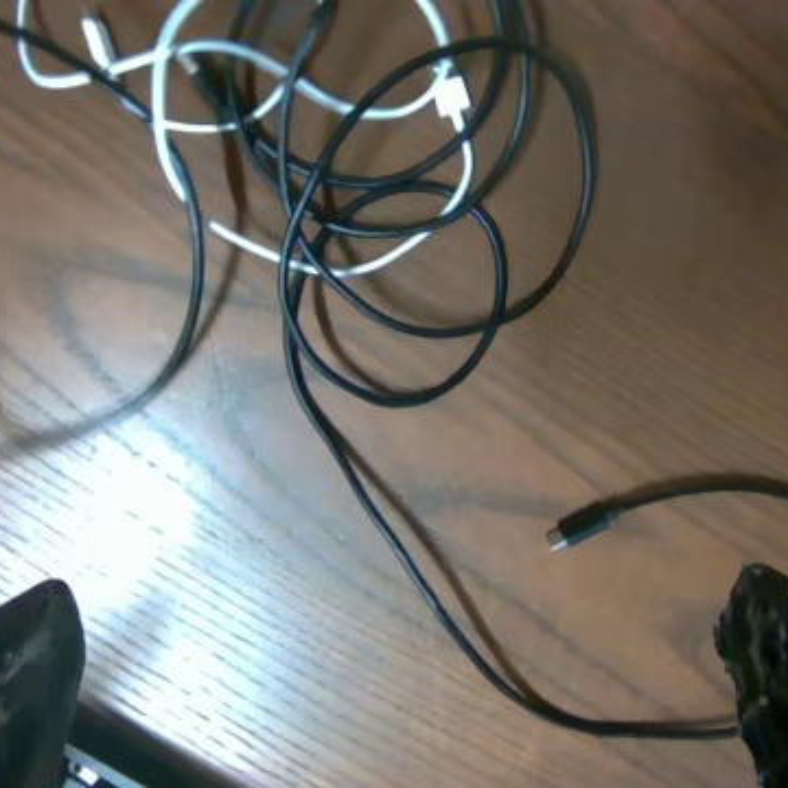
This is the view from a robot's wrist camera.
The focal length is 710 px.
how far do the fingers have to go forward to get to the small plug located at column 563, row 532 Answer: 7.7 inches.
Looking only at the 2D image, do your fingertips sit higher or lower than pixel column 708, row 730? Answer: The fingertips are higher in the 2D image.
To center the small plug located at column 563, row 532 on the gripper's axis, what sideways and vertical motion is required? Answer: Move the gripper 3.1 inches right and 4.8 inches down.
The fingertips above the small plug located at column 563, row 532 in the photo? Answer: No.
